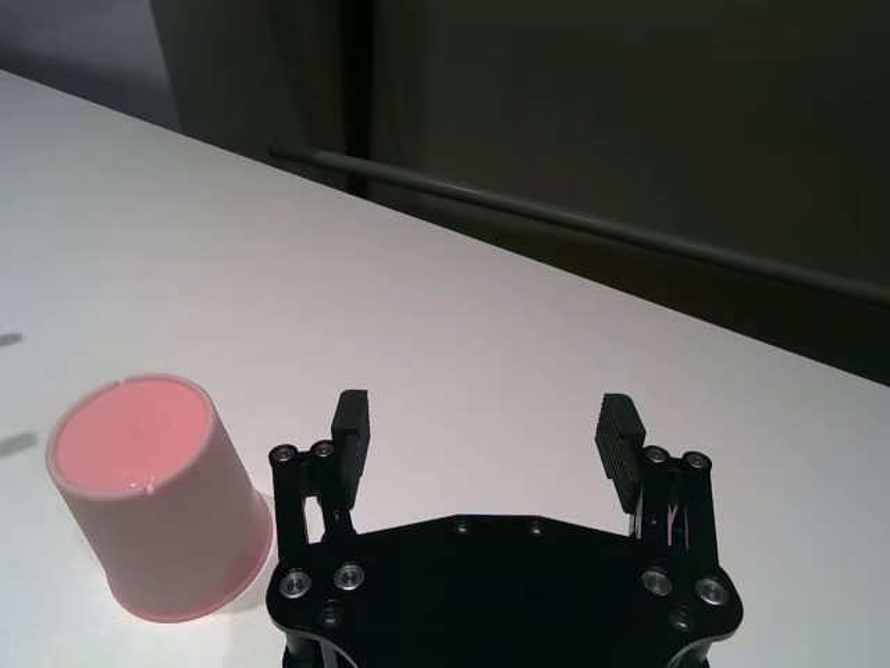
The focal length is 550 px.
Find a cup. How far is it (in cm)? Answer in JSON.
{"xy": [157, 517], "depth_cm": 17.6}
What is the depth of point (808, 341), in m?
0.879
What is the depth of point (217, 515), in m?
0.197
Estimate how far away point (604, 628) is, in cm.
9.9
